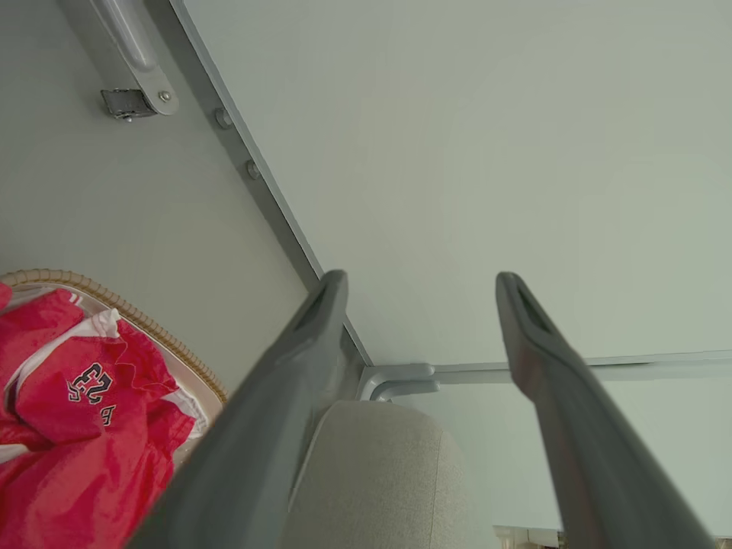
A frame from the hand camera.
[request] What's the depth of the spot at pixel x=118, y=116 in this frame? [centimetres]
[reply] 49.9 centimetres
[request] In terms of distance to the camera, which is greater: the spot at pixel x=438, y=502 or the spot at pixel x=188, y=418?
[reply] The spot at pixel x=438, y=502
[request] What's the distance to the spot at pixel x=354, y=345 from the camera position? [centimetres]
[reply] 95.3 centimetres
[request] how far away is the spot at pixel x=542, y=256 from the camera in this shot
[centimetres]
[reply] 64.3 centimetres
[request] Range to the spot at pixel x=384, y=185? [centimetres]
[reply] 63.9 centimetres
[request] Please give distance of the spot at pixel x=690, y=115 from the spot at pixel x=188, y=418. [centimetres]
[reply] 73.2 centimetres
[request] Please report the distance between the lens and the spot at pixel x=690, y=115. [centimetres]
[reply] 42.9 centimetres
